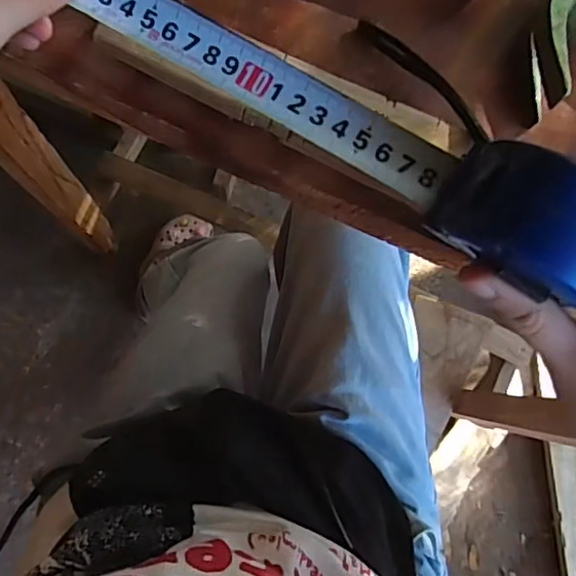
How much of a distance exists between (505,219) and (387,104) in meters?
0.105

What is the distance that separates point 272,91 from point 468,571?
113.9 centimetres

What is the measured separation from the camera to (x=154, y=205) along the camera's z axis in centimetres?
114.4

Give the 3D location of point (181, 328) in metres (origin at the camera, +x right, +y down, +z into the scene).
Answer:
(-0.110, 0.040, 0.584)

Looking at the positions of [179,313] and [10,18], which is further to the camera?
[179,313]

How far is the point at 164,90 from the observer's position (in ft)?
0.910

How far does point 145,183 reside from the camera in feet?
3.371

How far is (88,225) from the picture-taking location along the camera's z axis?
88.3 centimetres

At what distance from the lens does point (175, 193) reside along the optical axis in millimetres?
1023

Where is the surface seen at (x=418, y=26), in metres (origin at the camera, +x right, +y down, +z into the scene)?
(0.067, -0.136, 0.296)

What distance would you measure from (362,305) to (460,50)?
25.3 cm

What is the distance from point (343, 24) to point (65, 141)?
33.17 inches

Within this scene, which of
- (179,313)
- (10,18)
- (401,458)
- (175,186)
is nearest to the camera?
(10,18)

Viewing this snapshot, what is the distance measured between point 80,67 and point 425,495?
408 mm

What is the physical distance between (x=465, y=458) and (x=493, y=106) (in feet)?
3.200

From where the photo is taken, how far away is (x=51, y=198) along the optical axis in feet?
2.351

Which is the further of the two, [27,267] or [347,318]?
[27,267]

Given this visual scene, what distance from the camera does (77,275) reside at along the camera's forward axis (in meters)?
1.116

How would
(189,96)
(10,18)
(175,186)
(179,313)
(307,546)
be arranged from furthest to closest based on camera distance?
1. (175,186)
2. (179,313)
3. (307,546)
4. (189,96)
5. (10,18)

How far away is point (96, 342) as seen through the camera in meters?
1.135

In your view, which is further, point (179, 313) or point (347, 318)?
point (179, 313)

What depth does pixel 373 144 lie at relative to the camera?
231 millimetres

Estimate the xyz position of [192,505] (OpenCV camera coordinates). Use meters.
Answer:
(-0.060, 0.136, 0.365)
